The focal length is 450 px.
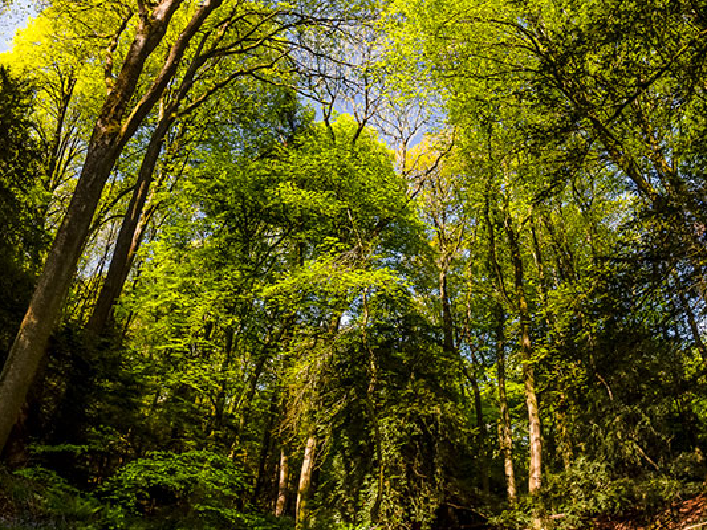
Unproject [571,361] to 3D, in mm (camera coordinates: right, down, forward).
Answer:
(2534, 1119, 5154)

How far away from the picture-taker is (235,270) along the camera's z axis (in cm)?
1283

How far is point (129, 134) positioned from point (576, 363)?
705 centimetres

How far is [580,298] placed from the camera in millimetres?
4789

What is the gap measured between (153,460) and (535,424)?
300 inches

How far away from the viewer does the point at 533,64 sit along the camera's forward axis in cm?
745

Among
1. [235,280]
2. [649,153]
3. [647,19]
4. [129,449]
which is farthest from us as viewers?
[235,280]

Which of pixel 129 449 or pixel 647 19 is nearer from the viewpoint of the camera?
pixel 647 19

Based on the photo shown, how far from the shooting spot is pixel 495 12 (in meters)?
7.99

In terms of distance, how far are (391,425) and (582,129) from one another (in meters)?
6.83

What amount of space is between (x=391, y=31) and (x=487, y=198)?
4.93 m

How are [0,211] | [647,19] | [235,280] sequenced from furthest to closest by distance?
1. [235,280]
2. [0,211]
3. [647,19]

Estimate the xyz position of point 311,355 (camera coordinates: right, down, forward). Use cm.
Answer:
(-82, 176, 875)

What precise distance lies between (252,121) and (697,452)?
49.0 ft

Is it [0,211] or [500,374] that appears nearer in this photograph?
[0,211]

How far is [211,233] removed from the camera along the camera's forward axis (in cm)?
1503

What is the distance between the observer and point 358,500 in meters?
9.35

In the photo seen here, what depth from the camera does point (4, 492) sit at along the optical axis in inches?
234

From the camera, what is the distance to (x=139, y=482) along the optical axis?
23.1ft

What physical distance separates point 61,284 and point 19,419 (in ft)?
11.9

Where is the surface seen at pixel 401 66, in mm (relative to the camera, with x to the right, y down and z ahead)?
(1285, -5309, 12010)

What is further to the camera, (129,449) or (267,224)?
(267,224)

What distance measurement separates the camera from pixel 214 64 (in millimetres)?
12482
